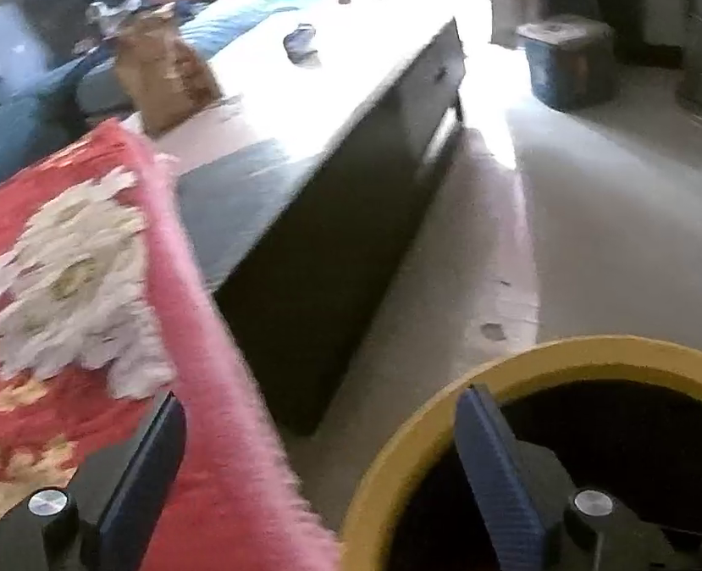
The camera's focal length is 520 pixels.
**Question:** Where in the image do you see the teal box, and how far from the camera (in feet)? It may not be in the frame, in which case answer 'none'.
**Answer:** 565,63, 4.7 ft

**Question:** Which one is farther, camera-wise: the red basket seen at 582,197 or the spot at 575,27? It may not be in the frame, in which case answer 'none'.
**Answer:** none

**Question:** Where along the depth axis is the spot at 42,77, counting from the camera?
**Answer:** I'd say 7.4 ft.

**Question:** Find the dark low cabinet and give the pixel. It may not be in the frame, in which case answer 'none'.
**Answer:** 332,212

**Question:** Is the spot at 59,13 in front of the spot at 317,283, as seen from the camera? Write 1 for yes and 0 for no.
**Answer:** 0

